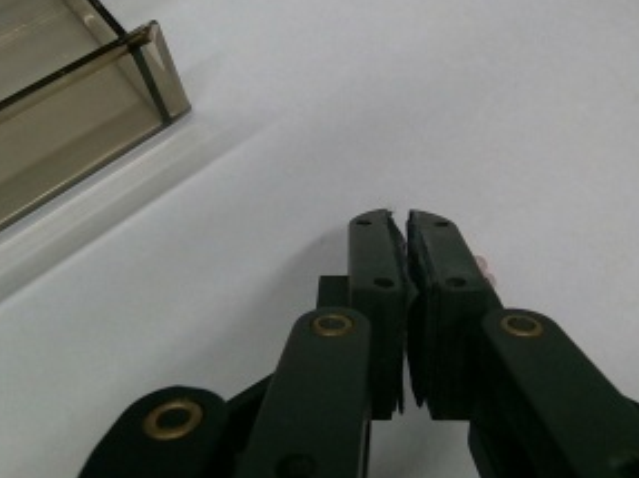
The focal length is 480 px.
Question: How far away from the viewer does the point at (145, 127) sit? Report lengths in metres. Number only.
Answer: 0.116

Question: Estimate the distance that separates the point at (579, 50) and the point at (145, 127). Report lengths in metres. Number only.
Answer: 0.119

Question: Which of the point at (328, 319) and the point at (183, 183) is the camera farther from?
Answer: point at (183, 183)

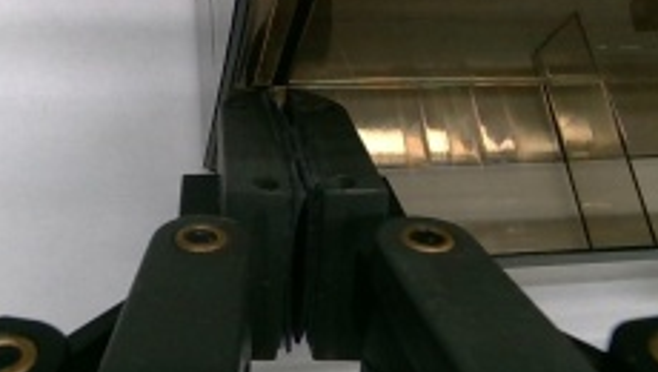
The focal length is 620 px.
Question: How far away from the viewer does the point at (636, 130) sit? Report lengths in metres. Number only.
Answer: 0.150

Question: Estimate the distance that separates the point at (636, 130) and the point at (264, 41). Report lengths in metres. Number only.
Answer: 0.106

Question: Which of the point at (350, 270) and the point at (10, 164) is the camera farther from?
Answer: point at (10, 164)

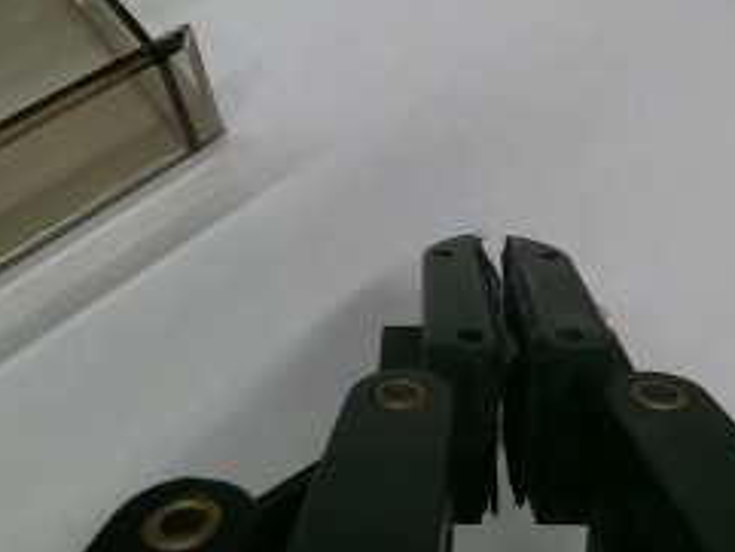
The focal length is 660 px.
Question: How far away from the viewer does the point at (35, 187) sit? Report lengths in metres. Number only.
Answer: 0.114

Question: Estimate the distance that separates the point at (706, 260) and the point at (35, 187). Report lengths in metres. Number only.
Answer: 0.118

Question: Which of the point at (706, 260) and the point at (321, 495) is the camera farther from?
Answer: point at (706, 260)

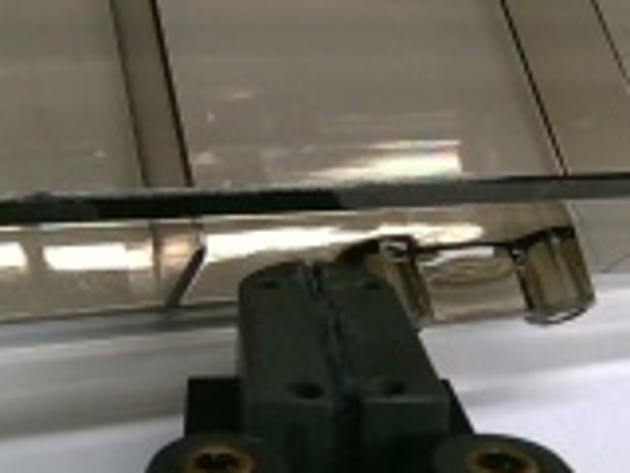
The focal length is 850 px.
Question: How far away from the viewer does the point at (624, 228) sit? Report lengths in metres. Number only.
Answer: 0.110

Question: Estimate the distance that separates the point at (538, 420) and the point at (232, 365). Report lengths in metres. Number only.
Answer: 0.045

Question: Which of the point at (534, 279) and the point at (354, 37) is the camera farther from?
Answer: point at (354, 37)

